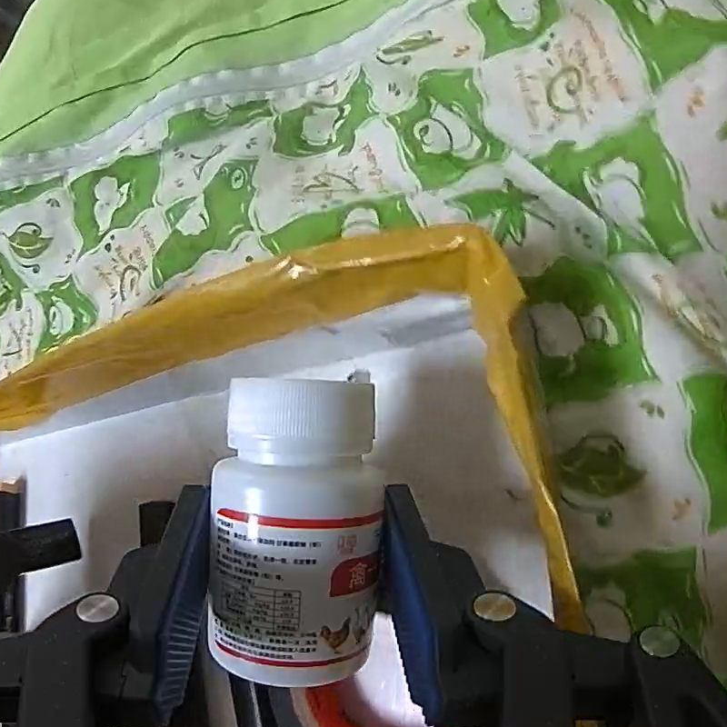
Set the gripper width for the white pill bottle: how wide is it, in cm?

roughly 3.2 cm

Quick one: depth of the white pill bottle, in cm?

roughly 9.6 cm

